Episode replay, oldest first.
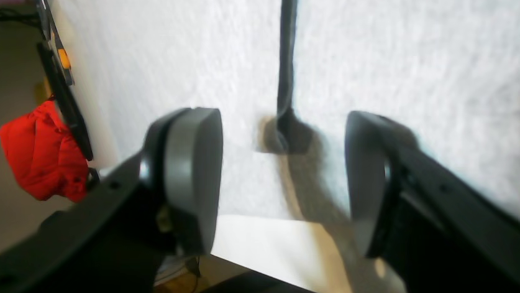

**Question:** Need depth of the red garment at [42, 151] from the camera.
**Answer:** roughly 1875 mm

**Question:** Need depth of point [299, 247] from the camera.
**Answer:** roughly 164 mm

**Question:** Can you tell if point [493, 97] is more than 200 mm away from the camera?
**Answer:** no

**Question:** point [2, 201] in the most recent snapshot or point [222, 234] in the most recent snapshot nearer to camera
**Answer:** point [222, 234] in the most recent snapshot

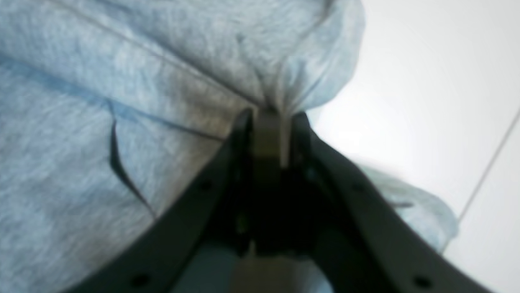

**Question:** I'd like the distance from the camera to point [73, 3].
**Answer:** roughly 156 mm

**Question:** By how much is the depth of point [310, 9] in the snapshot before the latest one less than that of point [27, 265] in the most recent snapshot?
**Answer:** 49 mm

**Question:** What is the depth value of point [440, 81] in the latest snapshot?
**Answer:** roughly 168 mm

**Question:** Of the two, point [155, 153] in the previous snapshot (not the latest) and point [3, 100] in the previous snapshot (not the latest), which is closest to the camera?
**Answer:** point [155, 153] in the previous snapshot (not the latest)

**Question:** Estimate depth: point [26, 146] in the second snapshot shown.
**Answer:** roughly 172 mm

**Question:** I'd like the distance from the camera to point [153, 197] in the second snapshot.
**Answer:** roughly 157 mm

